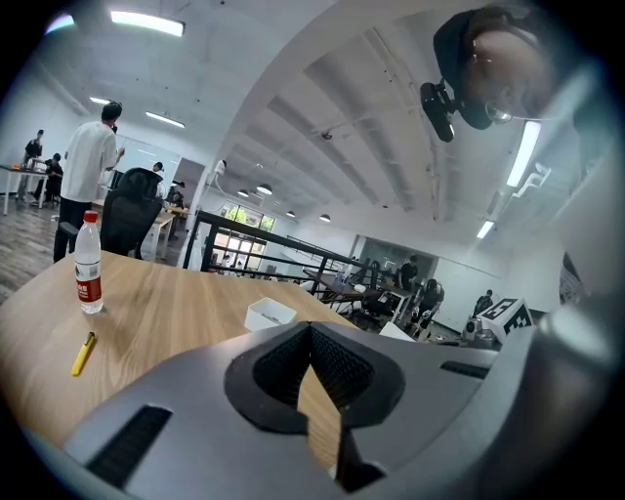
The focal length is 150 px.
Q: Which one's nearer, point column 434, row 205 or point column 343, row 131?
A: point column 343, row 131
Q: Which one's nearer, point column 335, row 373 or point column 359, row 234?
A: point column 335, row 373
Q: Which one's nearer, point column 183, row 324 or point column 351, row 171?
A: point column 183, row 324
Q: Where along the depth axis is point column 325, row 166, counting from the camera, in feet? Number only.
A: 12.8
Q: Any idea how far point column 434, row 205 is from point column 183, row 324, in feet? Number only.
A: 16.8
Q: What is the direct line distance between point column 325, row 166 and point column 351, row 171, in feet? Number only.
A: 2.4
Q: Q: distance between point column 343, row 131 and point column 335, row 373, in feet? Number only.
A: 11.6
